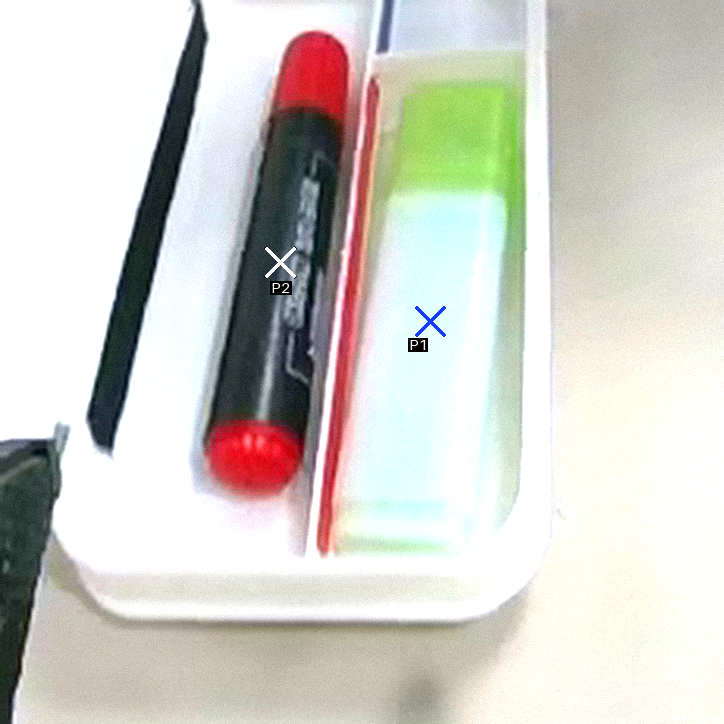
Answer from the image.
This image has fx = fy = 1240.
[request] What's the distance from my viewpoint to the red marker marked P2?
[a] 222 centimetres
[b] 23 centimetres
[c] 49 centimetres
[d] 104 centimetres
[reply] [b] 23 centimetres
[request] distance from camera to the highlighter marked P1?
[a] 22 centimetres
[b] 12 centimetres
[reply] [a] 22 centimetres
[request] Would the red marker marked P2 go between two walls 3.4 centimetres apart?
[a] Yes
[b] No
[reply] [a] Yes
